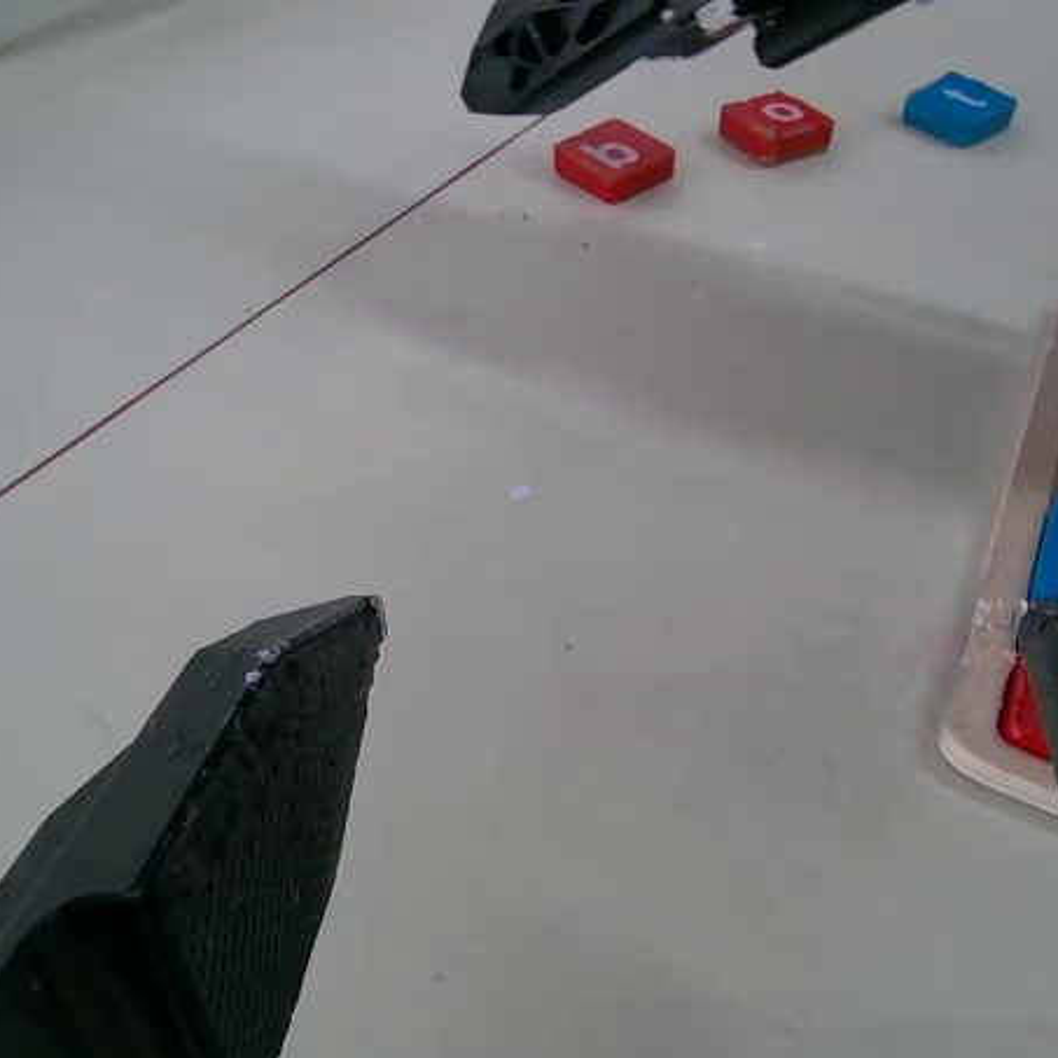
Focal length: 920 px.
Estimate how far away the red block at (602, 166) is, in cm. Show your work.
Real span ≈ 3.3 cm
Edges: (569, 181), (658, 141)
Span in the image = √((658 - 569)² + (181 - 141)²) = 98 px
Distance from the camera = focal length × real span / span in the image = 920 × 3.3 / 98 = 31.0 cm
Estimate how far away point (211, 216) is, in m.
0.28
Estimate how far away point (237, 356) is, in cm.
23.3
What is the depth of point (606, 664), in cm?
17.6
